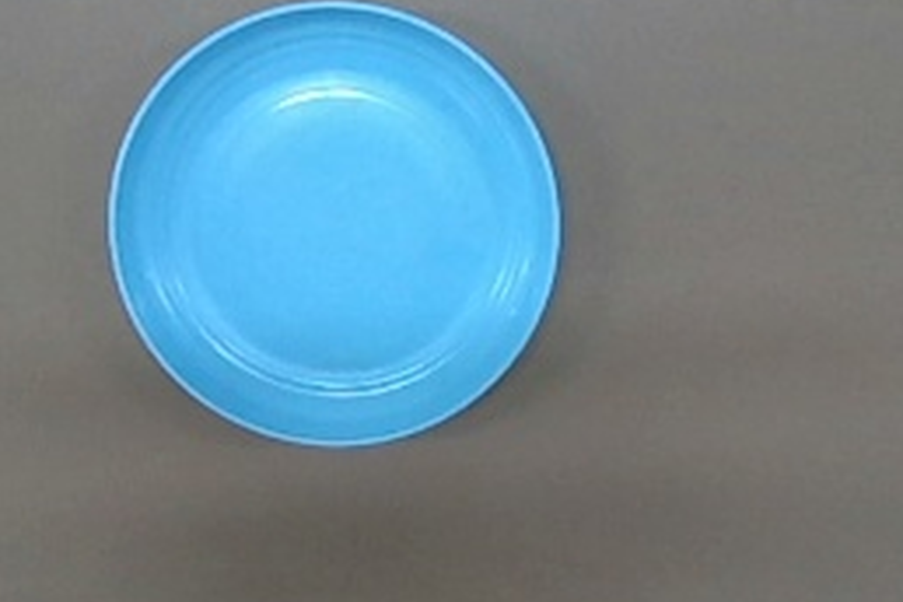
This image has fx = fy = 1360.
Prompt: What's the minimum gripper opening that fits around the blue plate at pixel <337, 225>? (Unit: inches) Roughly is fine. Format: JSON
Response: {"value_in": 8}

